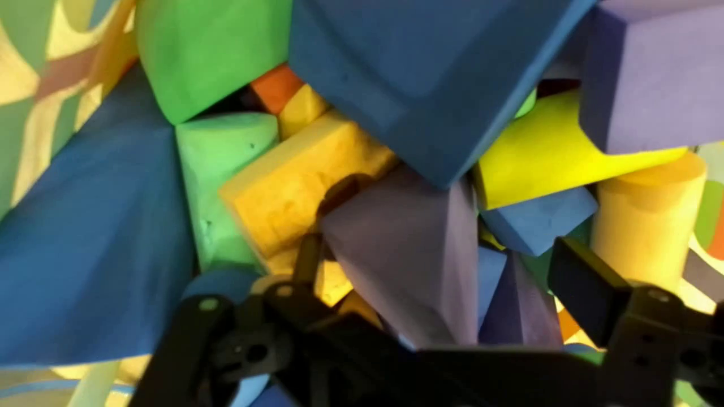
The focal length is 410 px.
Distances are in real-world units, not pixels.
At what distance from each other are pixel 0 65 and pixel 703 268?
0.279 meters

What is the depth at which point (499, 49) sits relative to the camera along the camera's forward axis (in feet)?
0.337

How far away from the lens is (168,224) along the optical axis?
0.153 metres

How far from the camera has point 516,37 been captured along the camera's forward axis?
9.9cm

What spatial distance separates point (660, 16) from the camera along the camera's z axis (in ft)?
0.304

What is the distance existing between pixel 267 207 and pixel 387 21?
69mm

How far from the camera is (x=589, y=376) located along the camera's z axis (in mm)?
79

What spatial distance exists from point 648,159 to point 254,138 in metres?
0.143

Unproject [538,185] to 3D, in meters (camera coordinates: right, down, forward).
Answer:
(0.067, -0.008, 0.159)

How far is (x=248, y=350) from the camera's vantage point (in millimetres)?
110

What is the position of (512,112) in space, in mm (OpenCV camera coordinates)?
(45, -28, 125)

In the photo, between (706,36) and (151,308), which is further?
(151,308)

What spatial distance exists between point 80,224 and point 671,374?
15.5 centimetres

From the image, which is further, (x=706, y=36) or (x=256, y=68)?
(x=256, y=68)

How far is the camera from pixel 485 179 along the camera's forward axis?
0.158 metres

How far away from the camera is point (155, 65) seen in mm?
140

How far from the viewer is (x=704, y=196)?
196mm

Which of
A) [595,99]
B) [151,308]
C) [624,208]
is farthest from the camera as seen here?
[624,208]

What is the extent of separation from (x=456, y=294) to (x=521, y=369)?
0.107 ft

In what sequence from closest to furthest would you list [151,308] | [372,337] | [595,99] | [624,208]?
[372,337]
[595,99]
[151,308]
[624,208]

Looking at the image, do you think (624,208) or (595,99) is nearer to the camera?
(595,99)

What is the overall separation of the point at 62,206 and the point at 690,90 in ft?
0.587

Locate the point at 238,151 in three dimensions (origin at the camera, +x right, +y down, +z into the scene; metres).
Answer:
(-0.044, -0.019, 0.146)
